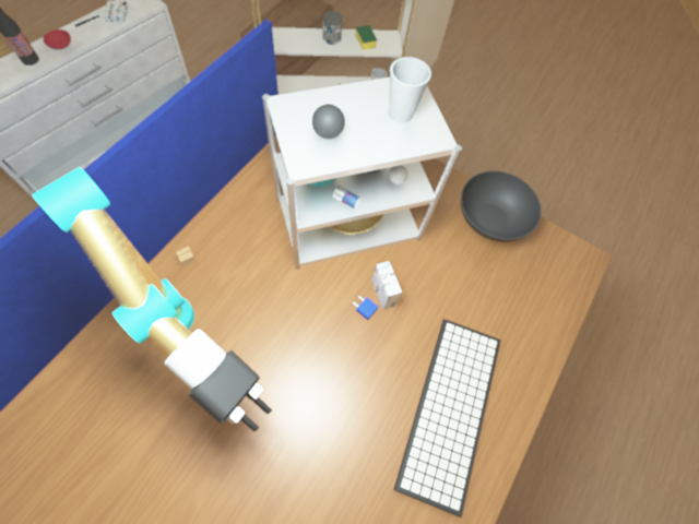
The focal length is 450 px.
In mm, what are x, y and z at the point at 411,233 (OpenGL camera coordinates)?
(147, 69, -1066)

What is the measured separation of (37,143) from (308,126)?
1.554m

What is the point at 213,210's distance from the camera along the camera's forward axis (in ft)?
3.526

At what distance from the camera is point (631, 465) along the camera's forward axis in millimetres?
1706

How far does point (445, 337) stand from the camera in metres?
0.957

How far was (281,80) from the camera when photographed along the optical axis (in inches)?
82.68

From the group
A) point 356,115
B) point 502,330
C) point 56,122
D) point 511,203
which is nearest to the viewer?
point 356,115

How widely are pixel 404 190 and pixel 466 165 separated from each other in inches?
58.46

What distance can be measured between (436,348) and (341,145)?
46.8 centimetres

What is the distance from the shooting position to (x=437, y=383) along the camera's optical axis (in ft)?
2.997

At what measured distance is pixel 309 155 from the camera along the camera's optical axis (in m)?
0.753

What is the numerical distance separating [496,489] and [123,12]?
2046 mm

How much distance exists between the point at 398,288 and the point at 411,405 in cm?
23.8

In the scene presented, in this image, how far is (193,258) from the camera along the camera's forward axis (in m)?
0.992

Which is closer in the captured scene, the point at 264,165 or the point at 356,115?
the point at 356,115

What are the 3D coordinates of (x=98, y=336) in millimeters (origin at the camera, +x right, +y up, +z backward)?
(-518, -155, -924)

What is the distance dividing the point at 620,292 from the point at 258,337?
1.789 meters

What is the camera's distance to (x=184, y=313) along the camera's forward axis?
922 mm

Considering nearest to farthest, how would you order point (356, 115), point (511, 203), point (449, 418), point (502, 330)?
1. point (356, 115)
2. point (449, 418)
3. point (502, 330)
4. point (511, 203)

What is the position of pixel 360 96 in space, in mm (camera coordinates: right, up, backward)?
(21, 303, -820)

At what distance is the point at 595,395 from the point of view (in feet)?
5.950

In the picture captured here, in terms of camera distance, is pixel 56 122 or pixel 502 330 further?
pixel 56 122
